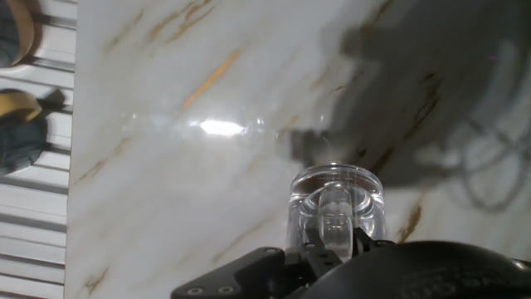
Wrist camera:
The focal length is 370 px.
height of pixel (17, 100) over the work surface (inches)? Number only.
2.7
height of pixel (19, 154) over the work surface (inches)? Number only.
1.2
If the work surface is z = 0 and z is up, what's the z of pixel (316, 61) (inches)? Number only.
0.0
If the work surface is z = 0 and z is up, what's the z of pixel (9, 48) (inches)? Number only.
1.2
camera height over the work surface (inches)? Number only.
16.1
